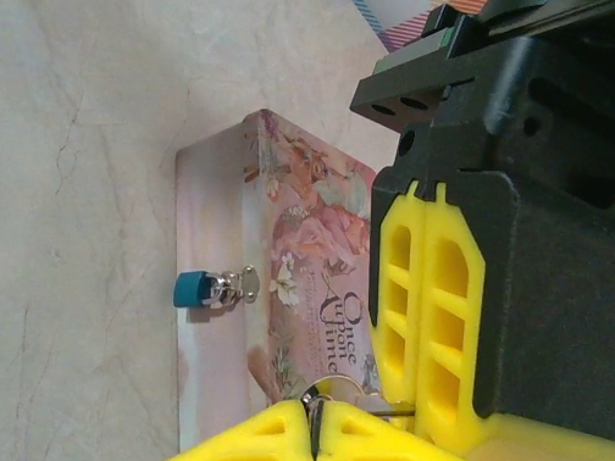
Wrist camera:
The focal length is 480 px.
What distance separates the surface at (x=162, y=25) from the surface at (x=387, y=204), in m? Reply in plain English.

The distance of the surface at (x=162, y=25) from the surface at (x=387, y=204) is about 0.350m.

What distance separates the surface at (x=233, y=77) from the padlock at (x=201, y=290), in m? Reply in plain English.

The distance of the surface at (x=233, y=77) from the padlock at (x=201, y=290) is about 0.226m.

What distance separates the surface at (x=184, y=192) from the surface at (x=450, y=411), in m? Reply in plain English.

The distance of the surface at (x=184, y=192) from the surface at (x=450, y=411) is about 0.304m.

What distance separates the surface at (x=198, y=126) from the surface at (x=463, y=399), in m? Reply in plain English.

The distance of the surface at (x=198, y=126) from the surface at (x=463, y=399) is about 0.360m.

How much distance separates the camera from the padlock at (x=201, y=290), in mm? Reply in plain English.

The padlock at (x=201, y=290) has a depth from the camera of 316mm.

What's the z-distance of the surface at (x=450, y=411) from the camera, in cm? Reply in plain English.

The distance between the lens and the surface at (x=450, y=411) is 8.6cm.

